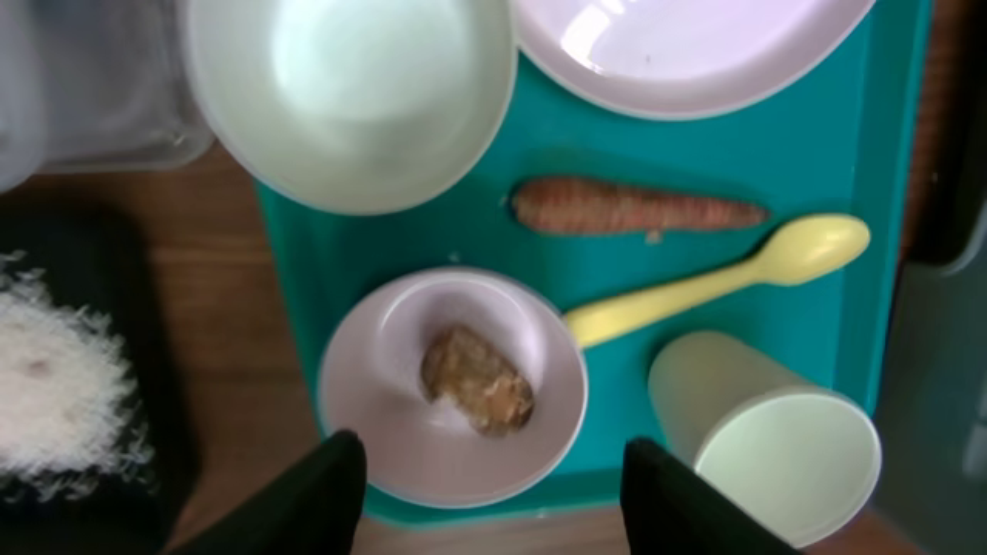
Which horizontal direction does the small white cup near x=773, y=437 take toward the pinkish-white round bowl near x=440, y=467 in this image, right or left?
Answer:
left
Would going 7 inches forward take the gripper's fingertips beyond the small white cup near x=773, y=437?
Answer:
yes
